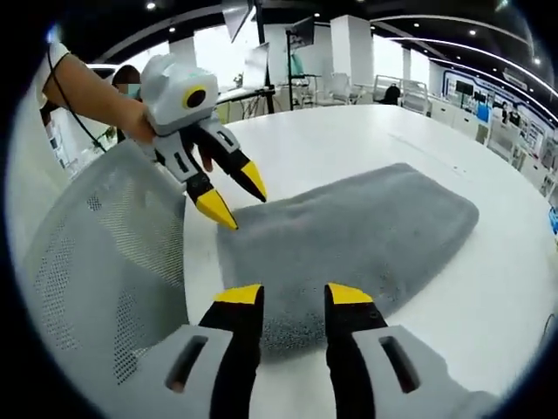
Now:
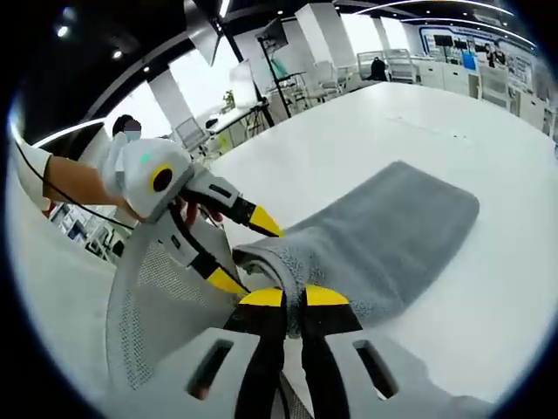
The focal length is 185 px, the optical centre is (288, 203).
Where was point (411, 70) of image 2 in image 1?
[424, 105]
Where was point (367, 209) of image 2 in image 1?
[351, 209]
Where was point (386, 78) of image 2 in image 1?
[397, 105]
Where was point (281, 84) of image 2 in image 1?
[293, 81]
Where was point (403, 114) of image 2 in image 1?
[407, 135]
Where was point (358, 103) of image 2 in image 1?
[367, 114]
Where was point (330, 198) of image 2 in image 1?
[311, 189]
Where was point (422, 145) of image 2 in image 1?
[422, 166]
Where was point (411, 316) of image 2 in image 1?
hidden
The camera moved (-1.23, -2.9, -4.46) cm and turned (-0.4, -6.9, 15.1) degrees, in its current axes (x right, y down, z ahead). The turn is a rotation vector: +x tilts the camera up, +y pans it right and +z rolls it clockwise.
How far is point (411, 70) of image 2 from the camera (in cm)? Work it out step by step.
In image 1: (424, 105)
Lens distortion: too large to triangulate
Depth by eye ≈ 165.9 cm
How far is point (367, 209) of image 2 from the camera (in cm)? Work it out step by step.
In image 1: (351, 209)
Lens distortion: small
Without the rotation = (351, 209) rotated by (0.4, 6.9, -15.1) degrees = (376, 188)
Shift in y = 188 - 209 = -21 px
Pixels from centre = 188 - 203 = -15 px
Depth = (focal length * move down - pixels from centre * move ahead) / shift = (185 * (-2.9) - (-15) * (-4.46)) / (-21) = (-536.5 - 66.9) / (-21) = -603.4 / (-21) = 28.7 cm
